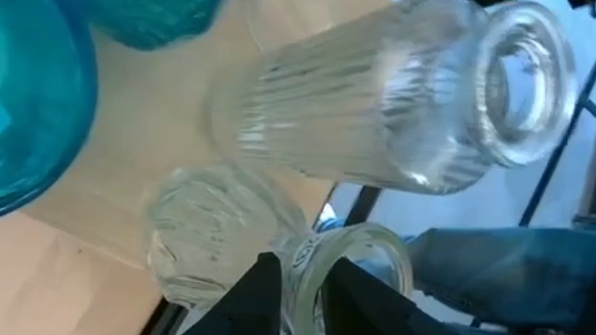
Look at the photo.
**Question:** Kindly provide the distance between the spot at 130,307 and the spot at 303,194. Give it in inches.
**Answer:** 7.8

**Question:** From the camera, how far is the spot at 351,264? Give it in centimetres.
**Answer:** 9.7

